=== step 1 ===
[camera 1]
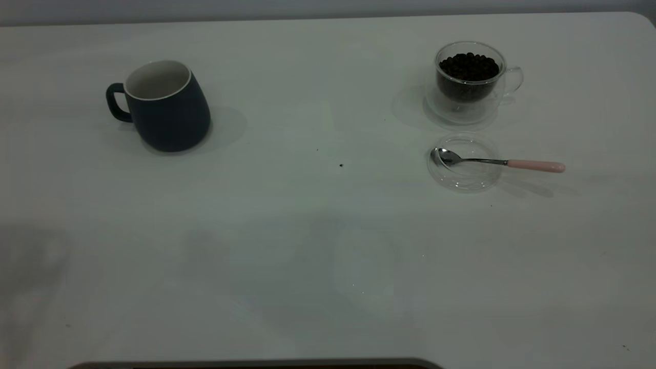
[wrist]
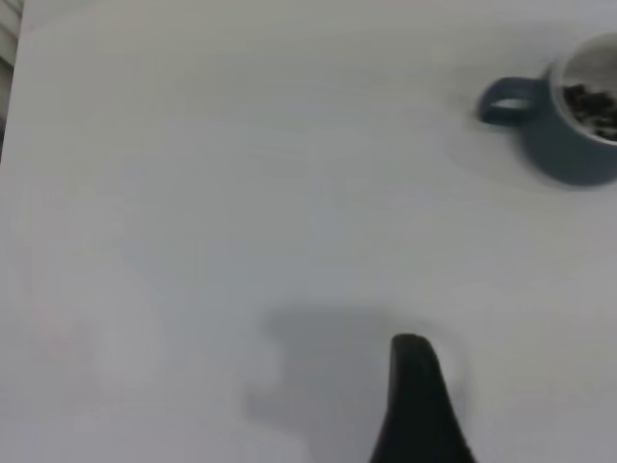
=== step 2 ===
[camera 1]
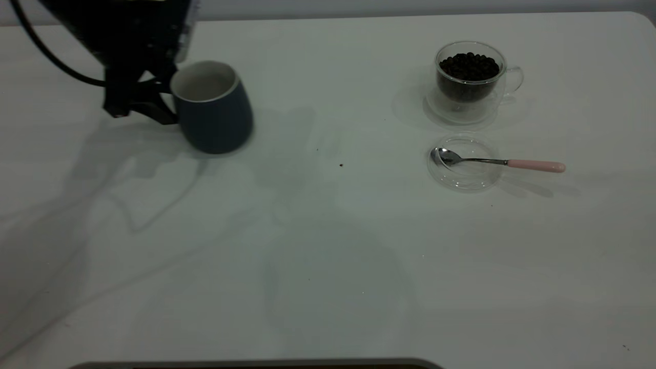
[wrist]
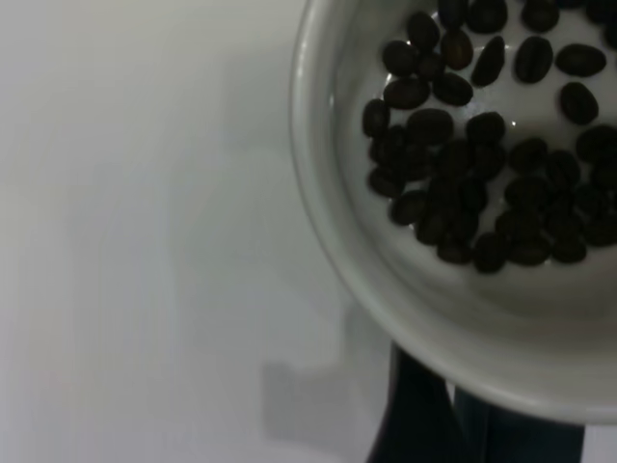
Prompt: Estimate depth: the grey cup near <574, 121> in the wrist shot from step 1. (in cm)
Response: 38.1 centimetres

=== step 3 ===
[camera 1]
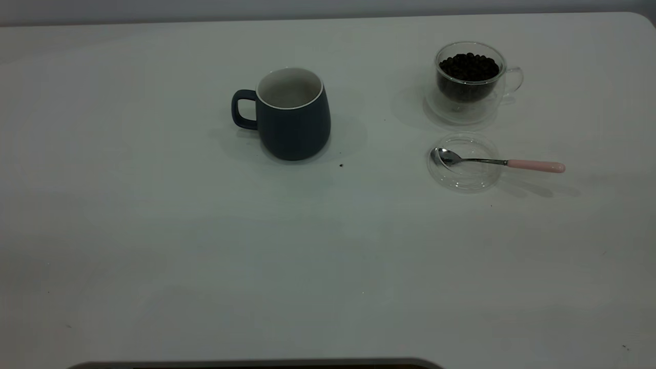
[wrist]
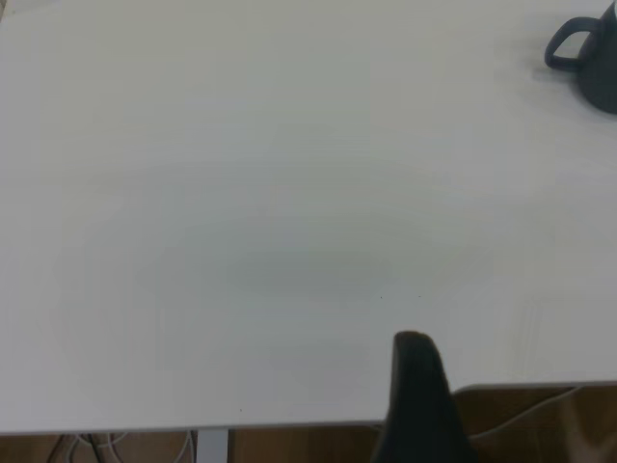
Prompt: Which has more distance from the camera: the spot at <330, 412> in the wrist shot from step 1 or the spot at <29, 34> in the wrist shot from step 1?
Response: The spot at <29, 34> in the wrist shot from step 1

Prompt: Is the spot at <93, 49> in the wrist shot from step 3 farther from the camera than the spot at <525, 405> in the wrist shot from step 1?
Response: Yes

